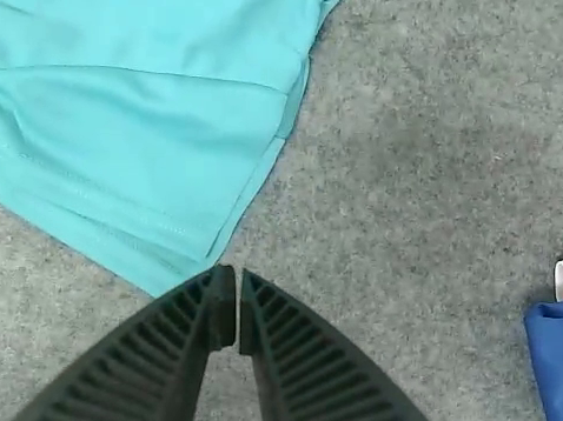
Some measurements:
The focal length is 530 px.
Question: Which is at a greater distance from the camera, the spot at [270, 300] or the spot at [287, 283]?
Answer: the spot at [287, 283]

Question: How far into the scene is the spot at [496, 244], counting from the camera, in centimeters?
Answer: approximately 29.0 cm

Question: What distance separates the spot at [368, 196] from the camera, in centimeters?
Answer: approximately 27.7 cm

Question: how far away is the spot at [186, 264] from the camera in this shot
Give it in centimeters.
Answer: approximately 26.4 cm

Question: Please tell me the depth of the spot at [233, 371] as seen from the camera. Give it in centimeters.
Answer: approximately 27.3 cm

Question: What is the depth value of the spot at [177, 229], in centimeters?
Answer: approximately 26.2 cm

Question: What's the straight distance from the spot at [186, 264] over to the spot at [287, 283], in centimeters?
Answer: approximately 5.3 cm

